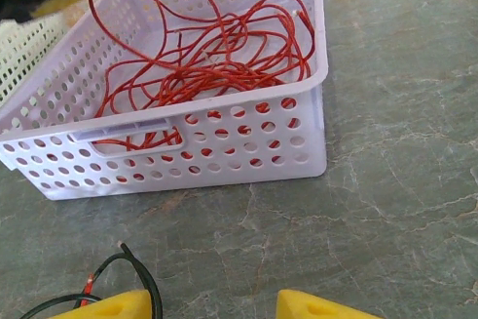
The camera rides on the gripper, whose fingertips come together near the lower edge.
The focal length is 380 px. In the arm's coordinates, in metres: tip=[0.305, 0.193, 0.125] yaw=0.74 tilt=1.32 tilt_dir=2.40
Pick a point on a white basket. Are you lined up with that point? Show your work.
White basket: pixel (41, 134)
Spot straight below the gripper: below the picture
Offset right in the picture: about -0.128 m
Offset up in the picture: about 0.155 m
Picture right, in the arm's axes = (cos(yaw), sin(yaw)) = (cos(0.74), sin(0.74)) = (0.738, 0.674)
Picture up, in the arm's axes = (-sin(yaw), cos(yaw)) = (-0.674, 0.738)
Move = offset right * picture right + offset up * picture up = -0.128 * (0.738, 0.674) + 0.155 * (-0.674, 0.738) = (-0.199, 0.028) m
Target = tip + move = (0.305, 0.193) + (-0.199, 0.028) = (0.106, 0.221) m
Distance to move = sqrt((-0.199)^2 + 0.028^2) = 0.201 m
Lined up (within 0.02 m)? 0.201 >= 0.02, so no
